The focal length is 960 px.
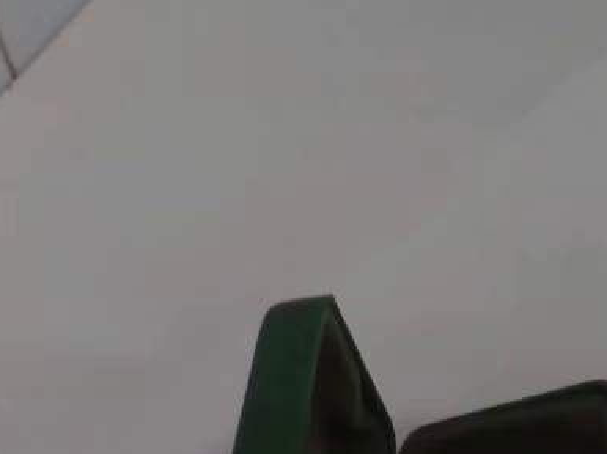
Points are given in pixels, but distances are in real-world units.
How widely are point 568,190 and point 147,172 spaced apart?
0.525 ft

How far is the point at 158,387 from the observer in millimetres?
300

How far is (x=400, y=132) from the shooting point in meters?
0.38

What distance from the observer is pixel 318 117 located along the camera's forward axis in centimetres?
39.0

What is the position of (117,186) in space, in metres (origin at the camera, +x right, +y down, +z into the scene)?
(-0.072, -0.016, 0.374)

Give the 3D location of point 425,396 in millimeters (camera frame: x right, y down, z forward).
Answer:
(37, 51, 285)

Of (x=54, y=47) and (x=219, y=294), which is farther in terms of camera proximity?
(x=54, y=47)

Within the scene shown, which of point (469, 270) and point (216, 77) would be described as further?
point (216, 77)

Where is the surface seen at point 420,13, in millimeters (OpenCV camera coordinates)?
(53, -96, 436)

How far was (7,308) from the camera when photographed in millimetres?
333

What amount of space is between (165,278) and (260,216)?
0.140 ft

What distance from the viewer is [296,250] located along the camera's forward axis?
337 millimetres

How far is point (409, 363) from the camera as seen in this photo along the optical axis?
0.29 m

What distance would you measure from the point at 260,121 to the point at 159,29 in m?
0.09

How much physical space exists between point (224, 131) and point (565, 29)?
15.3cm

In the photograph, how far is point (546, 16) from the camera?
42.3cm

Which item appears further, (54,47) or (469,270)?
(54,47)

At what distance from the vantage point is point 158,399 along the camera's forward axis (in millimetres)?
297

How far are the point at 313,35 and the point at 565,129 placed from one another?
0.13m

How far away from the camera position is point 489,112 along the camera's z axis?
0.38 m
